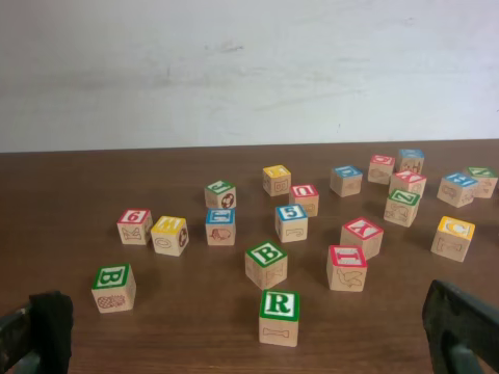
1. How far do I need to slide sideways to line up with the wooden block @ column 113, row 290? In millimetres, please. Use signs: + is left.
108
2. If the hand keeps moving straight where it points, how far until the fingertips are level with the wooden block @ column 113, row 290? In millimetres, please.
154
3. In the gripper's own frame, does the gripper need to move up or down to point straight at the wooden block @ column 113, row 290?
down
